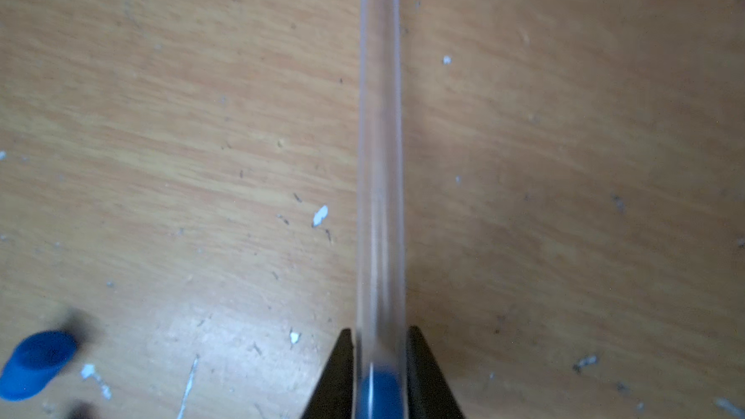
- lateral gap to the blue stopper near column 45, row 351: 12.3 cm left
